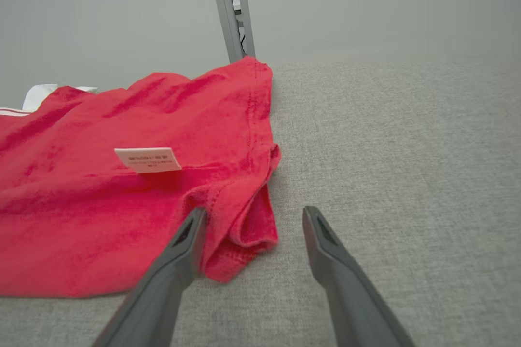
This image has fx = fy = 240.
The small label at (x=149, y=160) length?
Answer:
approximately 2.9 cm
